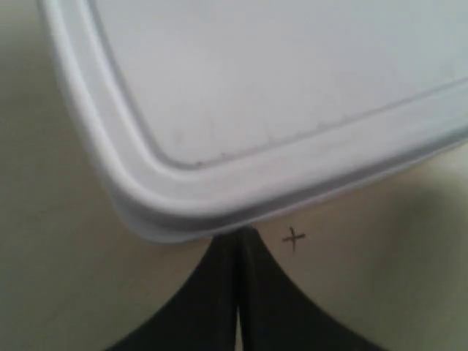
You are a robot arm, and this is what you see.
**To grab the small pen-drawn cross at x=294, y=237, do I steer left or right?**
right

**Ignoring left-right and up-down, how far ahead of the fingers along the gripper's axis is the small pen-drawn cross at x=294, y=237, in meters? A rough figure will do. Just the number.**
0.03

